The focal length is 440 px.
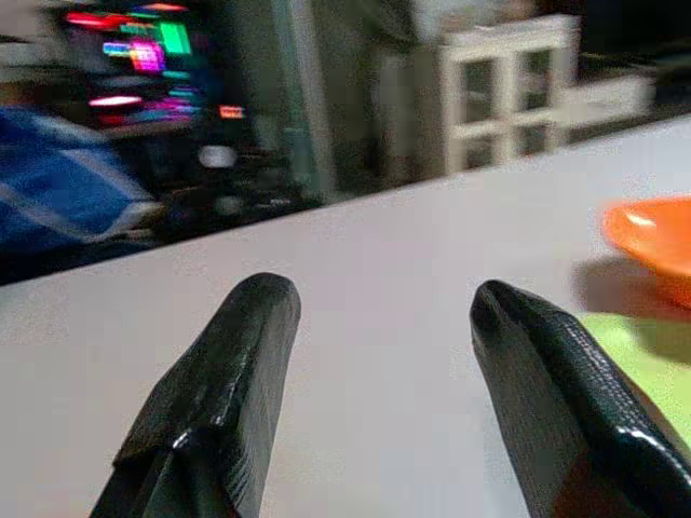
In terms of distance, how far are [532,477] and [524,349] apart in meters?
0.021

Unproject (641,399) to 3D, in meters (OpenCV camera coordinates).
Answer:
(0.041, 0.020, 0.062)

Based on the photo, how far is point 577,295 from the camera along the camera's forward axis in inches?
14.67

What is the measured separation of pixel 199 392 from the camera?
0.205 feet

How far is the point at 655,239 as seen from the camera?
0.402 m

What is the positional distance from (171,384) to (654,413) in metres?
0.069

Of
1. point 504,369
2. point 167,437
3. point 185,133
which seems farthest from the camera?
point 185,133

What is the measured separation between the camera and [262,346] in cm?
7.3

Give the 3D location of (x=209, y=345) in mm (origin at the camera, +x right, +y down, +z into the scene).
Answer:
(-23, 14, 72)

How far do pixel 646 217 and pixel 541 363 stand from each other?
1.388 feet

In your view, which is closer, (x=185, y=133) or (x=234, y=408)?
(x=234, y=408)

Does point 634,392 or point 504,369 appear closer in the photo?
point 634,392

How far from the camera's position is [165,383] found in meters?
0.067

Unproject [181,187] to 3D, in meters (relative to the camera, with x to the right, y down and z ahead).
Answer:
(-0.346, -0.147, 0.910)

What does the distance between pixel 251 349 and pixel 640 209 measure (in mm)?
451

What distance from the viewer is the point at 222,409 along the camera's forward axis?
6.0 centimetres

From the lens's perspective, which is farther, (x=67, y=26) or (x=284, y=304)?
(x=67, y=26)

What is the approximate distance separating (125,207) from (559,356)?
2.587 feet

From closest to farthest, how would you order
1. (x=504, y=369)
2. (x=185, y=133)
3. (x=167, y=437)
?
(x=167, y=437)
(x=504, y=369)
(x=185, y=133)

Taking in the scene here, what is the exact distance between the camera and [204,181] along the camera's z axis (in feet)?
3.043

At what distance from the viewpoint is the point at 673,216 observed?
1.341ft

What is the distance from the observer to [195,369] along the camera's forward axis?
0.067m
